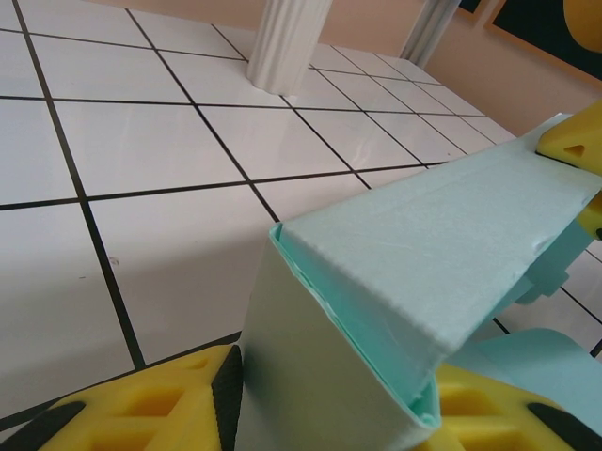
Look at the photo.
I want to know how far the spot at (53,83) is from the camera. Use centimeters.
25.5 cm.

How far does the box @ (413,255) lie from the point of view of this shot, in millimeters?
70 mm.

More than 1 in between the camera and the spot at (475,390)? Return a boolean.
True

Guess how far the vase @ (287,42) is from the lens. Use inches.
13.2 in.

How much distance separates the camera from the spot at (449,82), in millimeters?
699 mm.

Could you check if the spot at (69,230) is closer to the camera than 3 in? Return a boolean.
False

